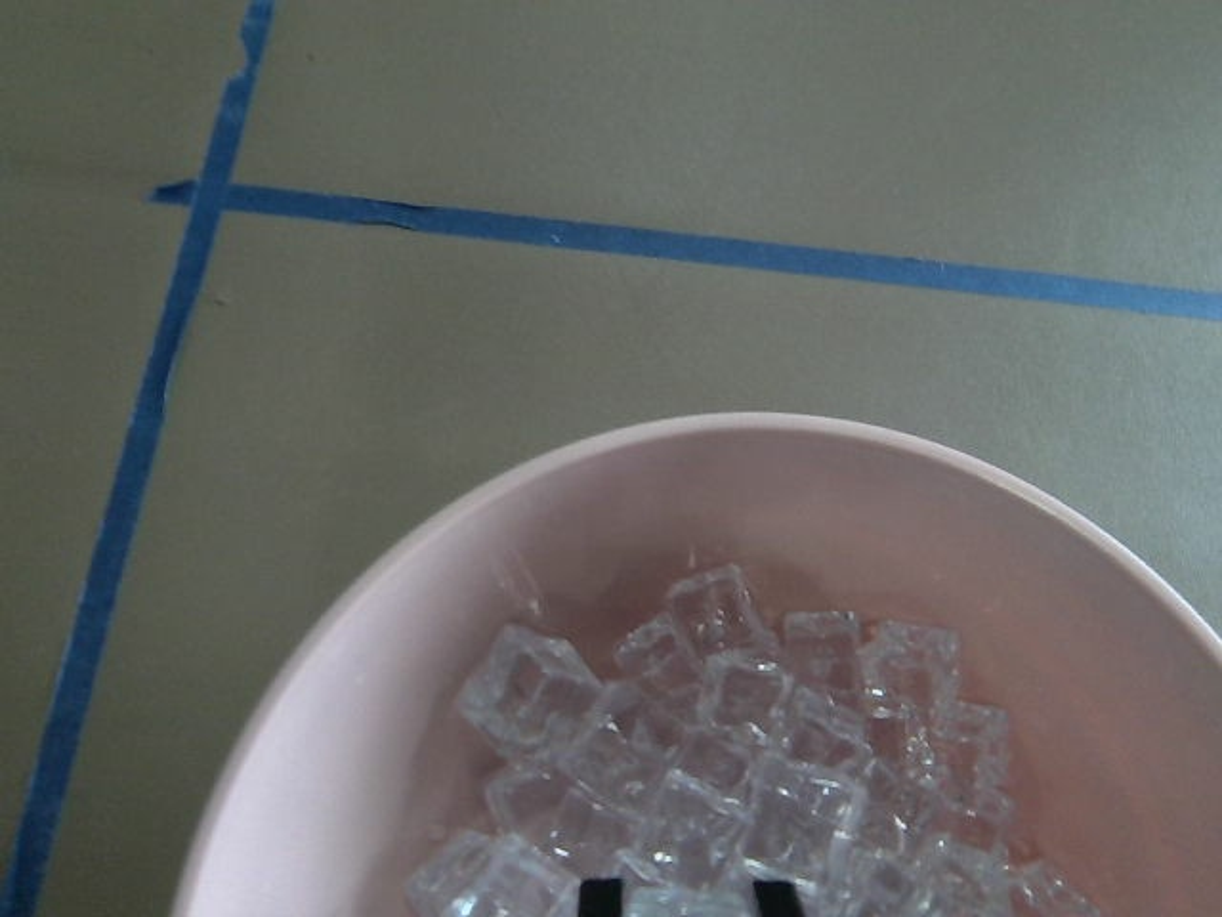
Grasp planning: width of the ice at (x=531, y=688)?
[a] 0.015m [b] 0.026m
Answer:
b
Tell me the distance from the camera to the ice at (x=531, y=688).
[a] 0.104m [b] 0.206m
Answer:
b
